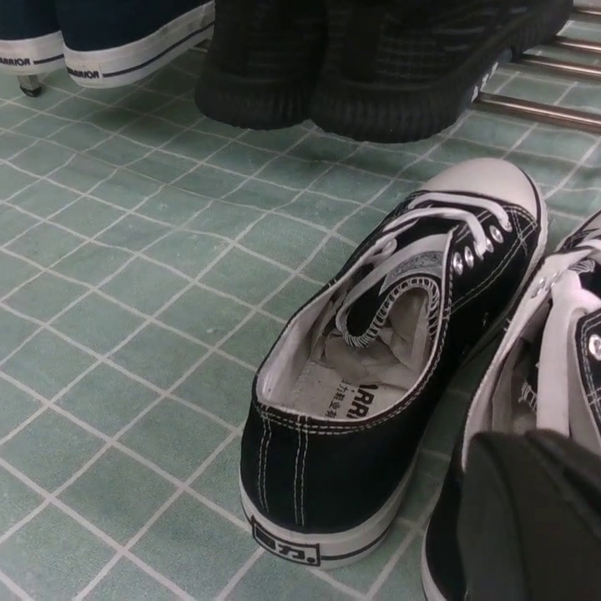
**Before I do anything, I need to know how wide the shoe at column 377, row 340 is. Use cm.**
6.3 centimeters.

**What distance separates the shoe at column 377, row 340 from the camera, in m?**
0.307 meters.

